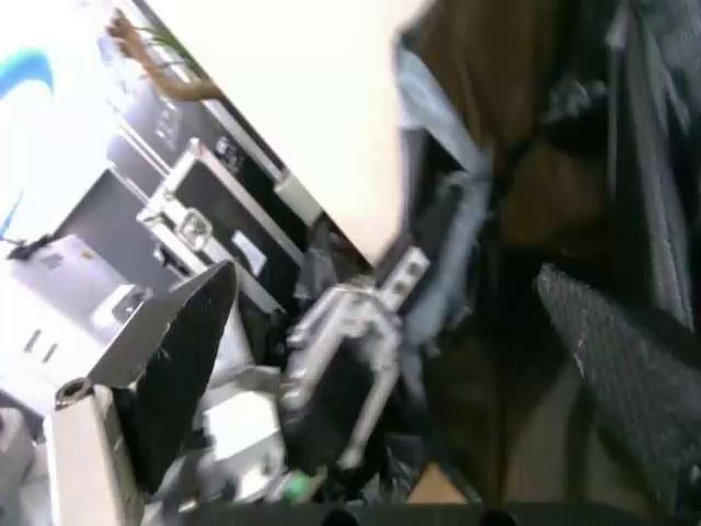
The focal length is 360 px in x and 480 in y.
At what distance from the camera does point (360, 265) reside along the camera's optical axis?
72.9 centimetres

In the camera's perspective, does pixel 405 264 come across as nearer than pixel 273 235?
Yes

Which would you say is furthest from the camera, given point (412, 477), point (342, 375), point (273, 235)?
point (273, 235)

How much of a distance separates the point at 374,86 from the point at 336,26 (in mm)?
65

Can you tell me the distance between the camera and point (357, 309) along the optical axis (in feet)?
0.542

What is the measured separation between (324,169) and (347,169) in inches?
2.01

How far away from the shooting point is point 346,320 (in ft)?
0.536

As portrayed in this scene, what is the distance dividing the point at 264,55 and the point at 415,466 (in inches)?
23.58

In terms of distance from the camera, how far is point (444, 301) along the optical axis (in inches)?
7.28

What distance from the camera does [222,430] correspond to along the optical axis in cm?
16.5

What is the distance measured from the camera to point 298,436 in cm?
15.9

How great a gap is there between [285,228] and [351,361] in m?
0.950

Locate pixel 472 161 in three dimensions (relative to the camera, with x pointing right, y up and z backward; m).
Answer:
(0.064, 0.039, -0.181)

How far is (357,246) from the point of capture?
0.693m

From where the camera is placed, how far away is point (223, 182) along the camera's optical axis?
3.413 ft

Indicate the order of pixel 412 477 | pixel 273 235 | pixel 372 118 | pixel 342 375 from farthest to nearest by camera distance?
pixel 273 235 → pixel 412 477 → pixel 372 118 → pixel 342 375

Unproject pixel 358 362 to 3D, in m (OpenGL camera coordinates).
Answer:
(0.006, -0.035, -0.168)

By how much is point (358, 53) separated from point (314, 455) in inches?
13.76

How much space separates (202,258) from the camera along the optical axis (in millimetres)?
992

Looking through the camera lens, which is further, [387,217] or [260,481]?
[387,217]

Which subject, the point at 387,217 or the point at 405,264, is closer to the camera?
the point at 405,264

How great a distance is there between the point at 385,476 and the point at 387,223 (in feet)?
1.260

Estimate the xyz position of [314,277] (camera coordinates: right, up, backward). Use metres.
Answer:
(-0.066, -0.022, -0.745)
